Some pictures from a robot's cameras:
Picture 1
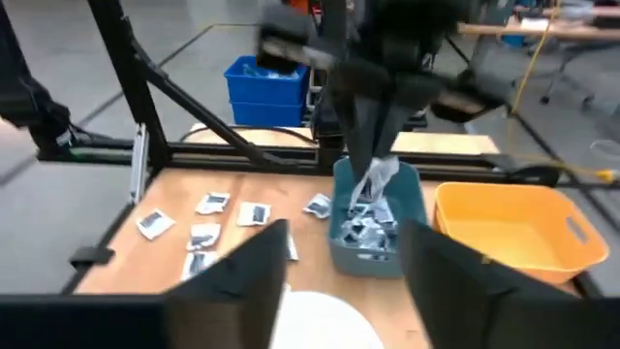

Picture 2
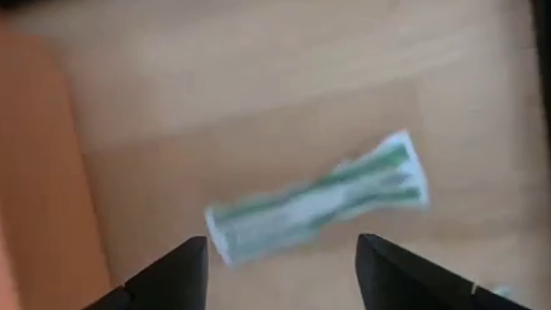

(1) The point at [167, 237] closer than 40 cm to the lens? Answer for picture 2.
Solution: Yes.
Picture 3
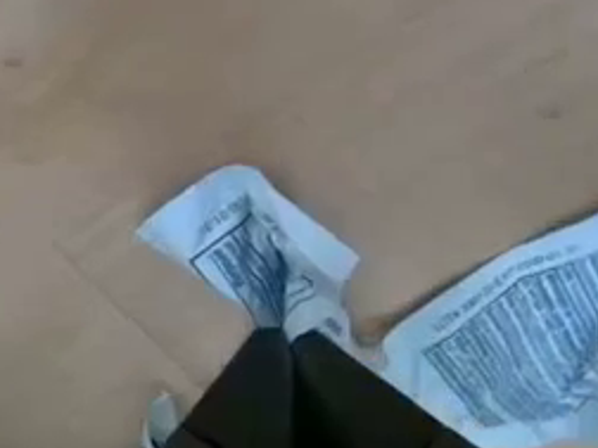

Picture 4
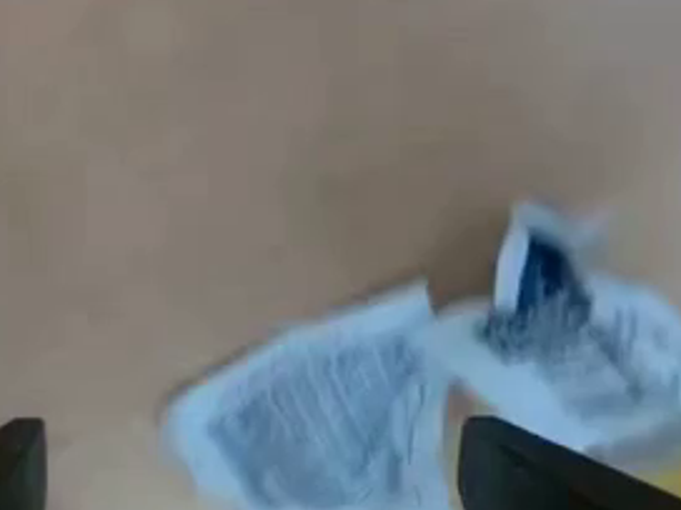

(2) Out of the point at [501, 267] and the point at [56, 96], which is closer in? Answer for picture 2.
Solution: The point at [56, 96], I think.
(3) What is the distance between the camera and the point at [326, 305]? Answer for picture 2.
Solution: Looks like 17.6 cm.
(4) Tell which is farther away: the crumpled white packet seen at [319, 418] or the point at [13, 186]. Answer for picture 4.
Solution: The crumpled white packet seen at [319, 418].
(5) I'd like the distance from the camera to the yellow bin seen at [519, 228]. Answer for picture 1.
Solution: Estimated at 53.4 cm.
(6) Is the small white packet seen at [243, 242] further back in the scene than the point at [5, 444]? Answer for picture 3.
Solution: No.
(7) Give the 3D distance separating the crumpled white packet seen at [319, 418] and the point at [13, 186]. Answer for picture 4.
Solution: Approximately 6.3 cm.
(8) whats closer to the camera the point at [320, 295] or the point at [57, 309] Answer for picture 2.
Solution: Going with the point at [57, 309].
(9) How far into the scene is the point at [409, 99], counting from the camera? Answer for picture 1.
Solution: The point at [409, 99] sits about 21.6 cm away.
